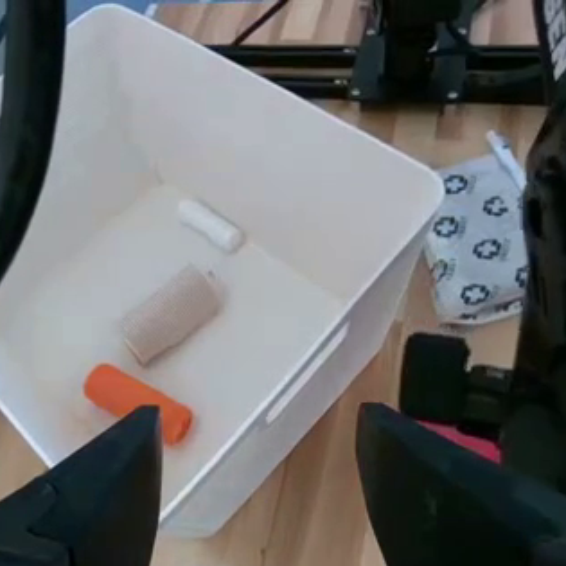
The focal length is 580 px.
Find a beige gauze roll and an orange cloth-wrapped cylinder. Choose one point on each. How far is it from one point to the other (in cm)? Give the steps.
Beige gauze roll: at (164, 320), depth ≈ 57.0 cm
Orange cloth-wrapped cylinder: at (117, 392), depth ≈ 55.2 cm
Gap across the image ≈ 8.1 cm
Depth gap = 57.0 - 55.2 = 1.8 cm
Straight-line distance = √(gap across the image² + depth gap²) = √(8.1² + 1.8²) = 8.3 cm
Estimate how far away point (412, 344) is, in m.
0.398
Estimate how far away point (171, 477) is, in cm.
53.2
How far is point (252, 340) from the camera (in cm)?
57.9
